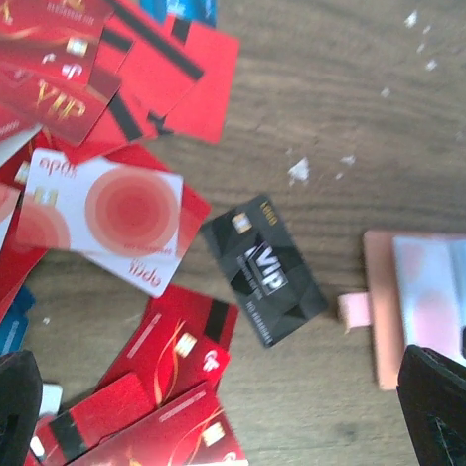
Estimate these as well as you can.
Input: If the red credit card at (9, 26) tows the pink-white card at (99, 207) behind it, which way is the pair heading in the image, right or left?
Output: left
Input: Would you be wrong to say the pink-white card at (99, 207) is in neither the centre nor the left of the picture?
Output: yes
Input: If you convert top-origin pixel y to y-up coordinates using y' = height - y, which has the larger y', the red credit card at (9, 26) or the red VIP card at (62, 438)?
Output: the red credit card
Input: Which has less clearance from the photo's bottom edge, the pink-white card at (99, 207) or the red VIP card at (62, 438)?
Output: the red VIP card
Input: Would a gripper nudging the red VIP card at (62, 438) straight to the image's vertical midline push it right or left?
Output: right
